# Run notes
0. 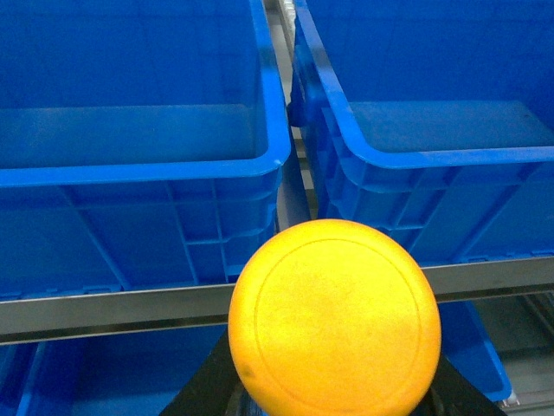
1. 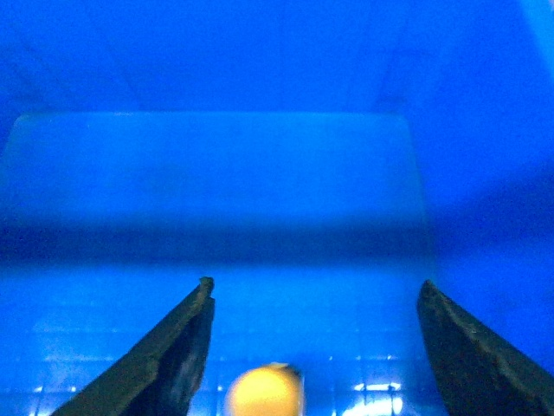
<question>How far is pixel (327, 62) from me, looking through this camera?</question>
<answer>Approximately 11.7 inches</answer>
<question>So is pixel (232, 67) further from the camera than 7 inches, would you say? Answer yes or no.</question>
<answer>Yes</answer>
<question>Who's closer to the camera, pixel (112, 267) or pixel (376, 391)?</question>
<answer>Pixel (376, 391)</answer>
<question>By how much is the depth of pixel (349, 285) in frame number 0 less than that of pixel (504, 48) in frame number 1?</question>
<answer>5.6 inches</answer>
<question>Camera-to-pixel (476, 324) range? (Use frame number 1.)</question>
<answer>Approximately 3.2 inches</answer>
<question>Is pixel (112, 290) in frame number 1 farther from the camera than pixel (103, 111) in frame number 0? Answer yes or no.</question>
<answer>No</answer>
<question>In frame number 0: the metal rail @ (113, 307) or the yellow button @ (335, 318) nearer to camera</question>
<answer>The yellow button</answer>
